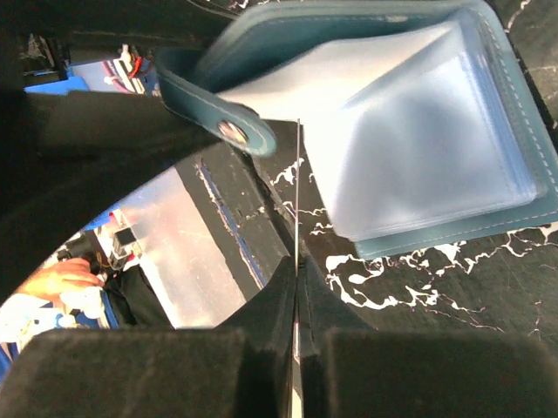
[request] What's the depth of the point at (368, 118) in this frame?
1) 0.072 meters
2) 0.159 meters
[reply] 2
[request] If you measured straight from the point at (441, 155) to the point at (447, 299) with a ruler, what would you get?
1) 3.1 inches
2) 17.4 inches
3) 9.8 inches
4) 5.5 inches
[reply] 1
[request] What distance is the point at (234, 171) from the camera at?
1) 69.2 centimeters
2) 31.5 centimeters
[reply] 2
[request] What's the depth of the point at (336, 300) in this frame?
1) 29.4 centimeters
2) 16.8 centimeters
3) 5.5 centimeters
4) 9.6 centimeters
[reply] 4
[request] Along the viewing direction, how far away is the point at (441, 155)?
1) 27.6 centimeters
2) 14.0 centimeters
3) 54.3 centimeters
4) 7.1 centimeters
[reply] 2
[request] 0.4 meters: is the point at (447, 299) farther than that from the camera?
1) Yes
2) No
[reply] 2
